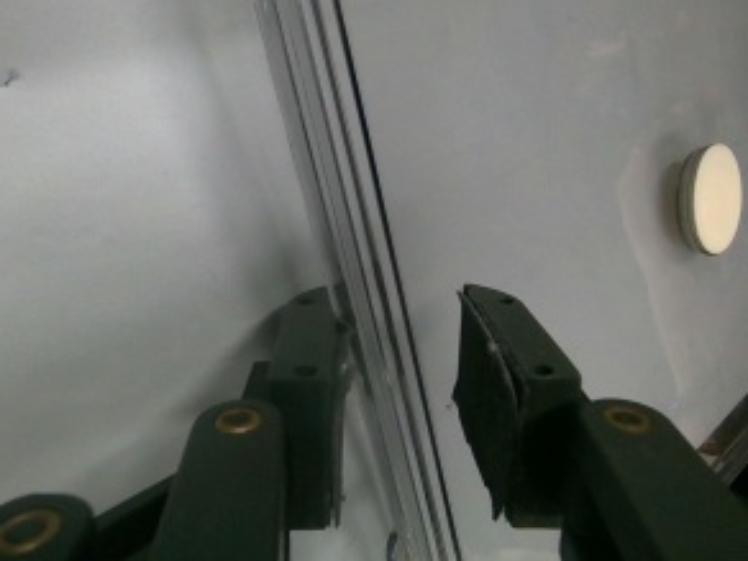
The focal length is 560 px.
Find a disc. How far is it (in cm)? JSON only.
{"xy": [710, 198], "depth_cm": 18.7}
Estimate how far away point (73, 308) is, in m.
0.083
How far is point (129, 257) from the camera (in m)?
0.087
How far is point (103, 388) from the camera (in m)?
0.085
